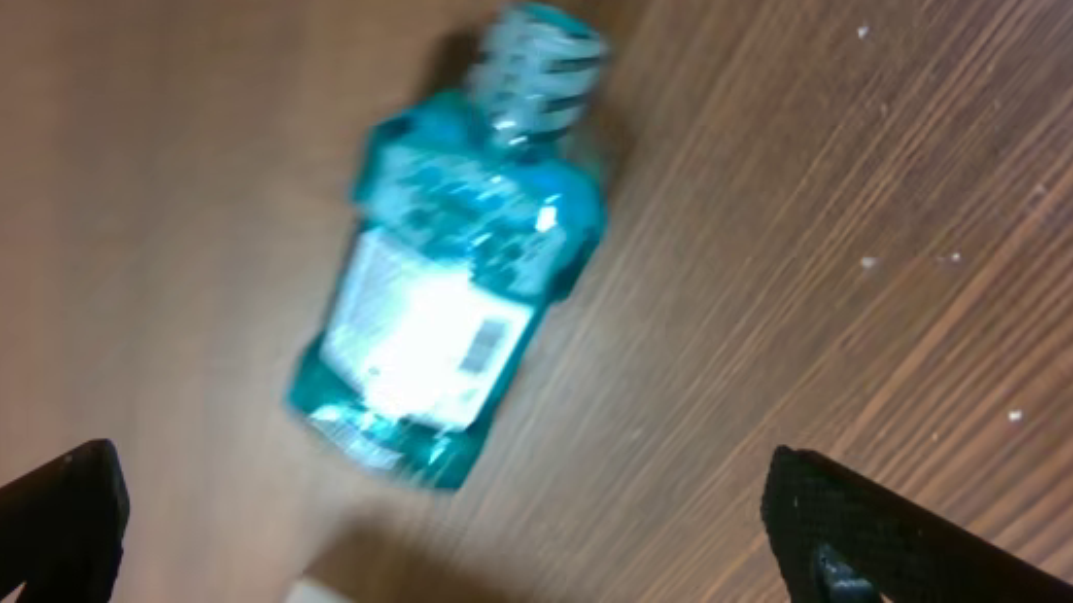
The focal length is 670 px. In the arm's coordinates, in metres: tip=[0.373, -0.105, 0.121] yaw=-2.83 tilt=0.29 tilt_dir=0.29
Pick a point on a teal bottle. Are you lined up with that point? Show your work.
Teal bottle: at (478, 231)
Spot straight below the gripper: (570, 212)
Offset right in the image ≈ -0.024 m
Offset up in the image ≈ -0.007 m
Image right, in the arm's axes = (cos(yaw), sin(yaw)) = (cos(-2.83), sin(-2.83)) = (-0.952, -0.307)
Image up, in the arm's axes = (-sin(yaw), cos(yaw)) = (0.307, -0.952)
Move = offset right × image right + offset up × image up = -0.024 × (-0.952, -0.307) + (-0.007) × (0.307, -0.952) = (0.021, 0.014) m
New position = tip + move = (0.373, -0.105) + (0.021, 0.014) = (0.394, -0.091) m
Length of the move = √(0.021² + 0.014²) = 0.025 m
Lined up (within 0.02 m)? 0.025 ≥ 0.02, so no
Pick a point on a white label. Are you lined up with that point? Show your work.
White label: at (423, 334)
Spot straight below the gripper: (570, 212)
Offset right in the image ≈ -0.042 m
Offset up in the image ≈ -0.044 m
Image right, in the arm's axes = (cos(yaw), sin(yaw)) = (cos(-2.83), sin(-2.83)) = (-0.952, -0.307)
Image up, in the arm's axes = (-sin(yaw), cos(yaw)) = (0.307, -0.952)
Move = offset right × image right + offset up × image up = -0.042 × (-0.952, -0.307) + (-0.044) × (0.307, -0.952) = (0.026, 0.055) m
New position = tip + move = (0.373, -0.105) + (0.026, 0.055) = (0.399, -0.050) m
Length of the move = √(0.026² + 0.055²) = 0.061 m
Lined up (within 0.02 m)? 0.061 ≥ 0.02, so no
